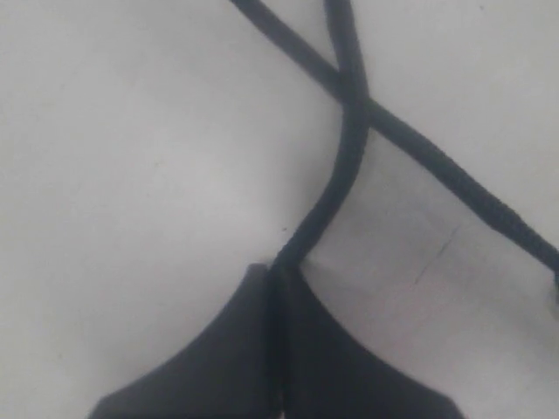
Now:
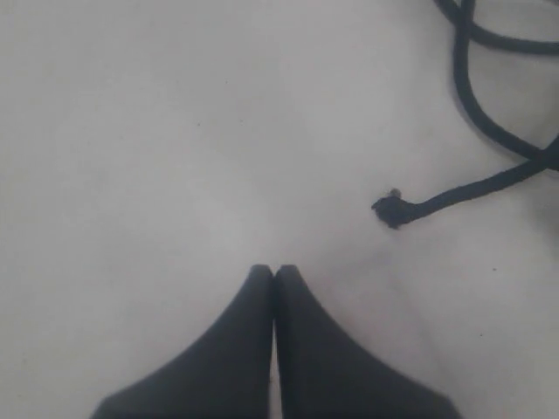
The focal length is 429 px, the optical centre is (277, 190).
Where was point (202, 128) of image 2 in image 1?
out of view
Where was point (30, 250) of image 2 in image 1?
out of view
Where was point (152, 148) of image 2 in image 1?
out of view
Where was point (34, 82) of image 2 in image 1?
out of view
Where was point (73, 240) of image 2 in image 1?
out of view
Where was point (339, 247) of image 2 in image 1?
[60, 245]
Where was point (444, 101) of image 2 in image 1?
out of view
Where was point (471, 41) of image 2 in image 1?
out of view
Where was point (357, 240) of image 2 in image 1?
[83, 224]
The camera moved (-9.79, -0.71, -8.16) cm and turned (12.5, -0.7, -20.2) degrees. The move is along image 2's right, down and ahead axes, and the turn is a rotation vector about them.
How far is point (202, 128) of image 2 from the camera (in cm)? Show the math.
Match in image 1: out of view, so can't triangulate
Estimated depth ≈ 22.9 cm
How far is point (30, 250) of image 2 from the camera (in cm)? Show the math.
Match in image 1: out of view, so can't triangulate
Estimated depth ≈ 22.2 cm
